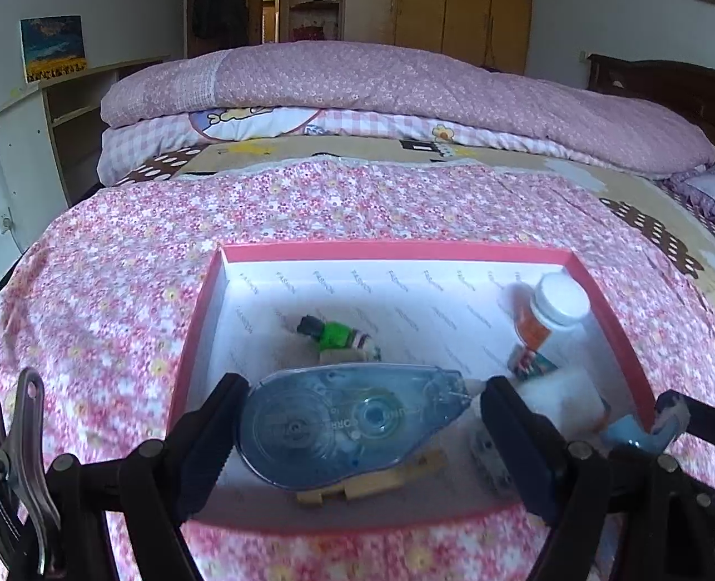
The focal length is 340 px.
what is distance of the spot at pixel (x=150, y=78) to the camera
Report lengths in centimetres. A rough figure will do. 53 centimetres
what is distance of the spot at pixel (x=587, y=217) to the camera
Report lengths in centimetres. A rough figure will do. 42 centimetres
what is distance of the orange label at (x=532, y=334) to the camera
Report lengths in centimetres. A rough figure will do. 21 centimetres
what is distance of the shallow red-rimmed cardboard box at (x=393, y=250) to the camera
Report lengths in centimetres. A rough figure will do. 24 centimetres
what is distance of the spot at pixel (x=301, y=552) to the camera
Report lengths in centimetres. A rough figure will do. 13 centimetres
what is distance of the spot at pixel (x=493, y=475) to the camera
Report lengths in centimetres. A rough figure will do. 15 centimetres
